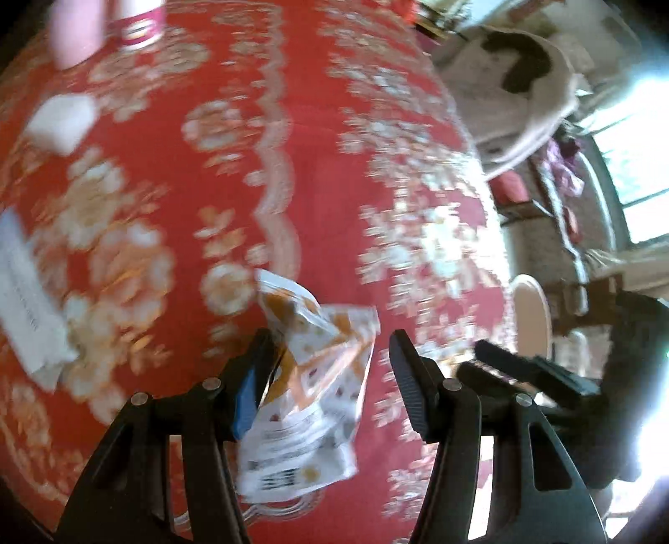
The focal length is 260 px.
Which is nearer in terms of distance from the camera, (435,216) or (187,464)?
(187,464)

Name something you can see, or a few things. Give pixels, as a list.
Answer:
- snack bag [312,389]

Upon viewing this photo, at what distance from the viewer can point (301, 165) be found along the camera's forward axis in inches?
6.67

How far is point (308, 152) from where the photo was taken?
17.4cm

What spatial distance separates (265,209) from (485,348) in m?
0.190

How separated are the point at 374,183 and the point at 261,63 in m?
0.160

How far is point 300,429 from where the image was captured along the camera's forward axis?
4.33 inches

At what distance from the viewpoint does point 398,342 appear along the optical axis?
0.106m

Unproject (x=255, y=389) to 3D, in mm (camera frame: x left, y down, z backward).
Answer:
(27, 42, -83)

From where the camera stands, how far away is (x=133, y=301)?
112 millimetres

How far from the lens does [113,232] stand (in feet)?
0.365

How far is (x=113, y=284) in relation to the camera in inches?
4.25

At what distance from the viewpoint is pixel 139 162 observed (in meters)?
0.123

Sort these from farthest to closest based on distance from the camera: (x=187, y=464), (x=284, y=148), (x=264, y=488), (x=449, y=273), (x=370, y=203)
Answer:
(x=449, y=273)
(x=370, y=203)
(x=284, y=148)
(x=264, y=488)
(x=187, y=464)

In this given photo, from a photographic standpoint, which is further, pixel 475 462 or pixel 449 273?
pixel 449 273

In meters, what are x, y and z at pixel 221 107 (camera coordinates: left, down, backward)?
(0.083, -0.125, -0.152)

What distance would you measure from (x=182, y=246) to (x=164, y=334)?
5.1 cm

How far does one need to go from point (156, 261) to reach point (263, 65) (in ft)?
0.639
